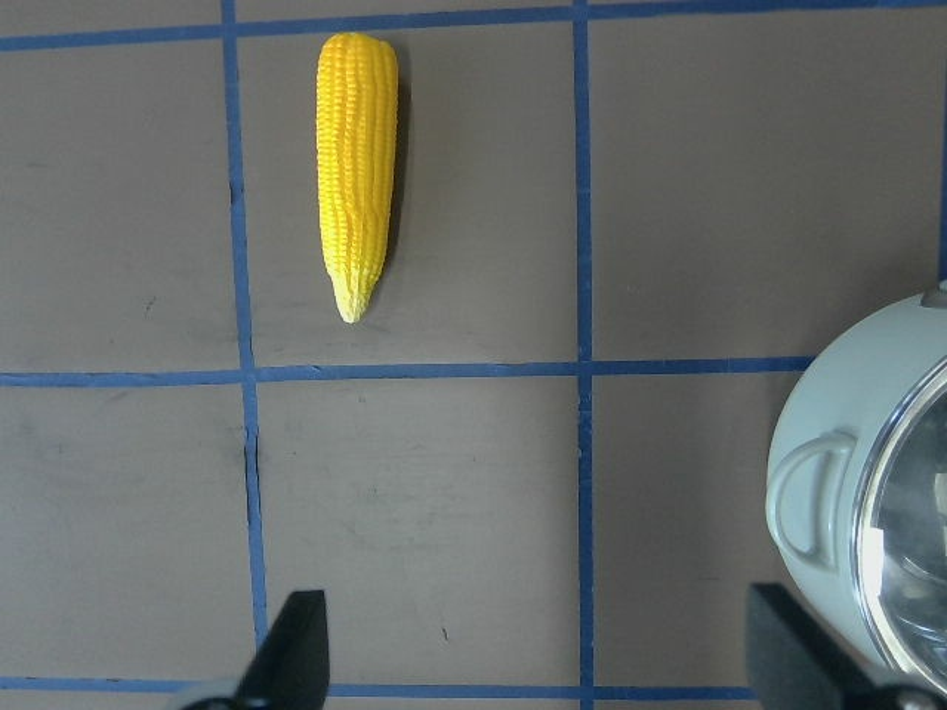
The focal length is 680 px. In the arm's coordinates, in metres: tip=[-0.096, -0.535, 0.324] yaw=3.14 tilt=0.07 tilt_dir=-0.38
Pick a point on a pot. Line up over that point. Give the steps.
Pot: at (855, 487)
Going straight down, the gripper lands at: (526, 402)
Error right in the picture ≈ 0.166 m
Error up in the picture ≈ -0.025 m
Picture right, in the arm's axes = (cos(yaw), sin(yaw)) = (cos(3.14), sin(3.14)) = (-1.000, 0.002)
Picture up, in the arm's axes = (-sin(yaw), cos(yaw)) = (-0.002, -1.000)
Move = error right × picture right + error up × picture up = 0.166 × (-1.000, 0.002) + (-0.025) × (-0.002, -1.000) = (-0.166, 0.025) m
Target = tip + move = (-0.096, -0.535) + (-0.166, 0.025) = (-0.262, -0.510) m
Distance to move = √((-0.166)² + 0.025²) = 0.168 m
Lined up before the move (within 0.02 m)? 0.168 ≥ 0.02, so no
